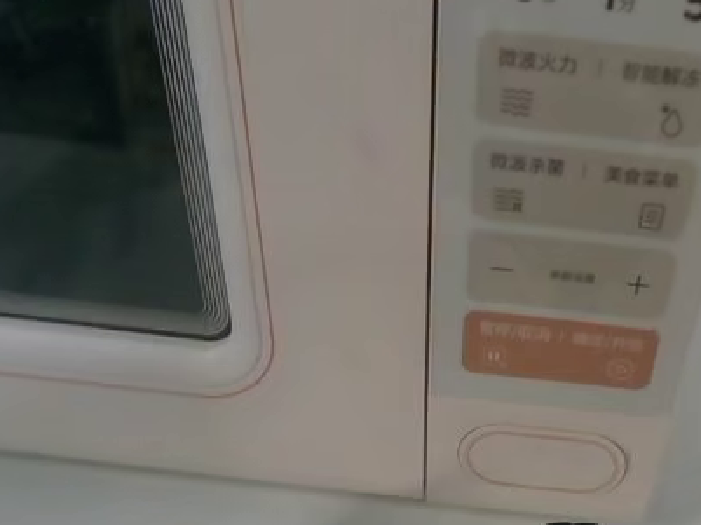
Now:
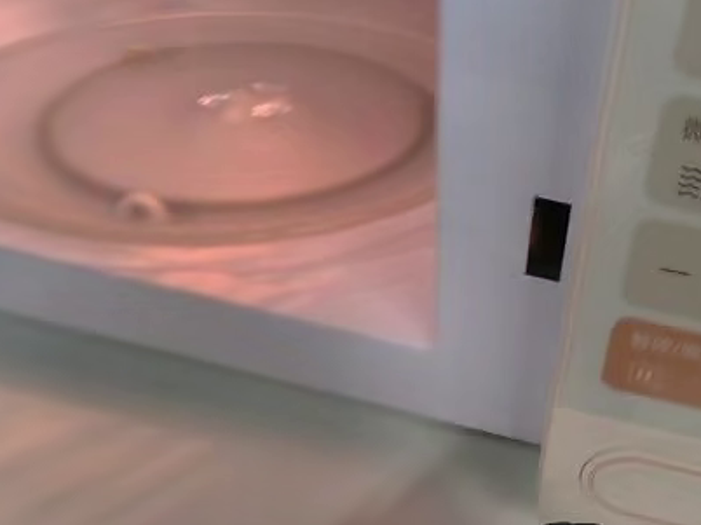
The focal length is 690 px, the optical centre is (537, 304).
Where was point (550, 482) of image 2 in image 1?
[434, 464]
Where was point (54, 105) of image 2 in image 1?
out of view
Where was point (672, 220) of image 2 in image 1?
[494, 229]
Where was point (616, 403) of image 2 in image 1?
[476, 384]
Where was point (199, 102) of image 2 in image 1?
hidden
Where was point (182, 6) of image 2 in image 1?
hidden
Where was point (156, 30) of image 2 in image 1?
hidden
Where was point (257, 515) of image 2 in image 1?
out of view
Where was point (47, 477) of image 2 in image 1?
out of view
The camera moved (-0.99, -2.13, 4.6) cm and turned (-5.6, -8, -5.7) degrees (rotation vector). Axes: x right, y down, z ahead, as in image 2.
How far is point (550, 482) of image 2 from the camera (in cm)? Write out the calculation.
In image 1: (434, 464)
Lens distortion: small
With the camera's turn undone = (434, 464) rotated by (5.6, 8, 5.7) degrees = (520, 387)
Disparity in y = 387 − 482 = -95 px
Pixels from centre = 387 − 304 = 83 px
Depth = (focal length × move down − pixels from centre × move ahead) ÷ disparity = (690 × (-2.13) − 83 × 4.6) ÷ (-95) = (-1469.7 − 381.8) ÷ (-95) = -1851.5 ÷ (-95) = 19.5 cm
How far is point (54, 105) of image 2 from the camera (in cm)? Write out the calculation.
In image 1: out of view, so can't triangulate
Estimated depth ≈ 30.5 cm
